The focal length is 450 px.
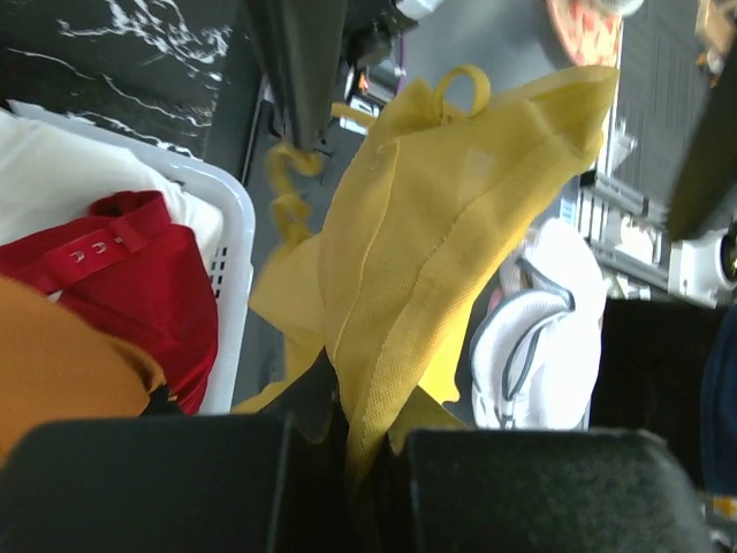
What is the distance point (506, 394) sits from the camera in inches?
20.83

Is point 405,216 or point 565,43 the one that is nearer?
point 405,216

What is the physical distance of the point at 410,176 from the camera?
0.102 metres

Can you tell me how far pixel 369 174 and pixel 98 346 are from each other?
0.168m

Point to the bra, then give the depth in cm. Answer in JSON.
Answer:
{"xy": [438, 242], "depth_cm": 9.2}

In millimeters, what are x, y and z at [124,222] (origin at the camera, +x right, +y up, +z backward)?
(-130, 31, -236)

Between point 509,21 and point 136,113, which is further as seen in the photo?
point 509,21

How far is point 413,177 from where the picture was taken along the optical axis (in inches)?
3.98

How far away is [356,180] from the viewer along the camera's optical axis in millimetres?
113

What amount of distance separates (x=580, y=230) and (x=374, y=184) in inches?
27.09

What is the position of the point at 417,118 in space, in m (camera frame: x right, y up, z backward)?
(0.012, 0.042, -0.117)

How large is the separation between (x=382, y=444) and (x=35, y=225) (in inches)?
9.70

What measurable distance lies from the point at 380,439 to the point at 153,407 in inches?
7.62

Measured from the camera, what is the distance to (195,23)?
406 mm

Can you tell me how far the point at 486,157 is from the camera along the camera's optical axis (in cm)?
10.0

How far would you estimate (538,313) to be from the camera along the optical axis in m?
0.538

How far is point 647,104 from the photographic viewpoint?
2.133 metres

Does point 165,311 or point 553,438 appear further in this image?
point 165,311

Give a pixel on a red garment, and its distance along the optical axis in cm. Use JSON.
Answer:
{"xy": [126, 288], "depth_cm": 23.7}
